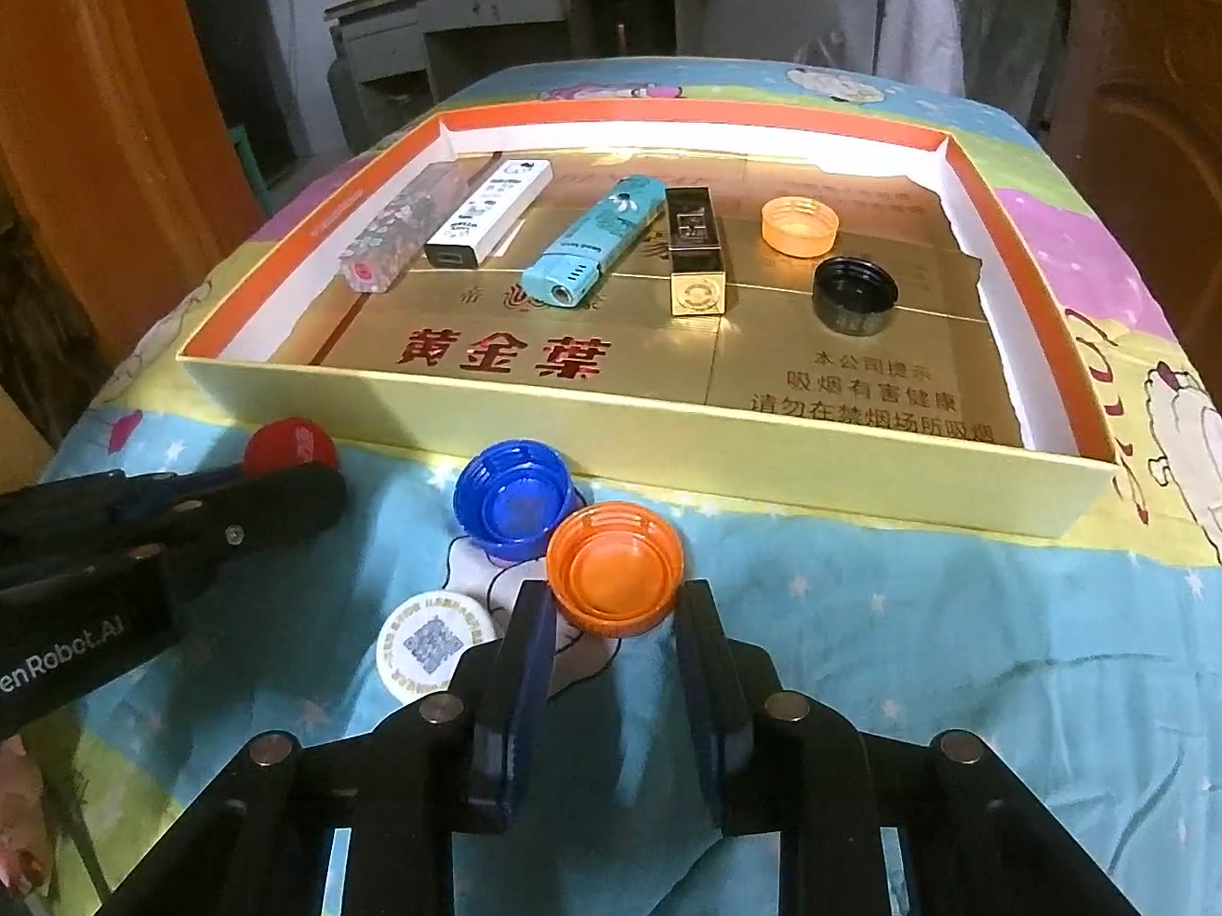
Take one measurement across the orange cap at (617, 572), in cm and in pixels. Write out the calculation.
Real size ≈ 3.2 cm
Edges: (606, 501), (627, 637)
Apparent size = √((627 − 606)² + (637 − 501)²) = 138 px
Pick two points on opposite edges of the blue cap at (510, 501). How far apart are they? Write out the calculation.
Real size ≈ 3.1 cm
Edges: (477, 545), (552, 449)
Apparent size = √((552 − 477)² + (545 − 449)²) = 122 px
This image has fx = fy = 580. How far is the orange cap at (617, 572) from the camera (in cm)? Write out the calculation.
Depth = focal length × real size ÷ apparent size = 580 × 3.2 ÷ 138 = 13.4 cm
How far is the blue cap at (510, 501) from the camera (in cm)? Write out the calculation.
Depth = focal length × real size ÷ apparent size = 580 × 3.1 ÷ 122 = 14.7 cm
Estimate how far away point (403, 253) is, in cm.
22.4
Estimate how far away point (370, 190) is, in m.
0.256
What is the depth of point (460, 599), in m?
0.124
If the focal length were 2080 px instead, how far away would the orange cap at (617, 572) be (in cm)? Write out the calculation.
Depth = focal length × real size ÷ apparent size = 2080 × 3.2 ÷ 138 = 48.2 cm
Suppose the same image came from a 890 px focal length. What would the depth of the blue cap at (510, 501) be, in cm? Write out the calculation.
Depth = focal length × real size ÷ apparent size = 890 × 3.1 ÷ 122 = 22.6 cm
